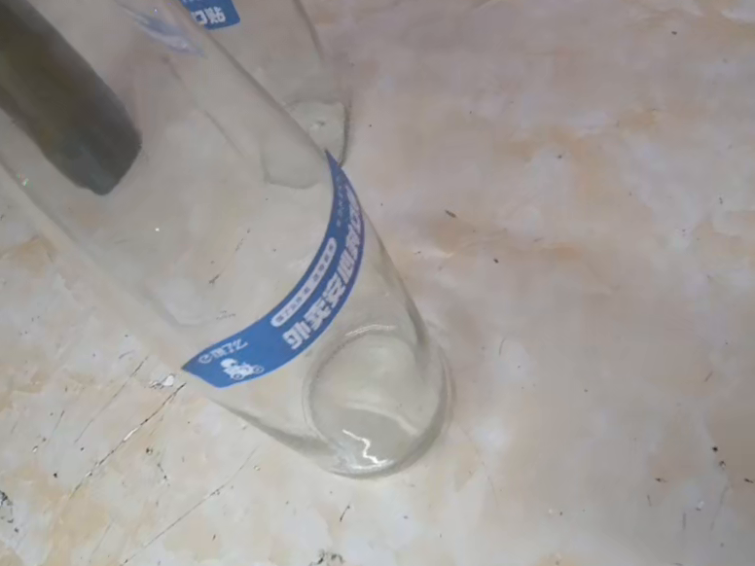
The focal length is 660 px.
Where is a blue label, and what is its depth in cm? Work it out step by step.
Pixel: (312, 295)
Endpoints: (228, 388), (358, 205)
Size in pixels = √((358 − 228)² + (388 − 205)²) = 224 px
True size ≈ 6.2 cm
Depth = focal length × true size ÷ size in pixels = 660 × 6.2 ÷ 224 = 18.3 cm
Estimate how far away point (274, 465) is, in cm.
31.6
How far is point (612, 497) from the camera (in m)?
0.260
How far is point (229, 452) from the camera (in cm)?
32.7
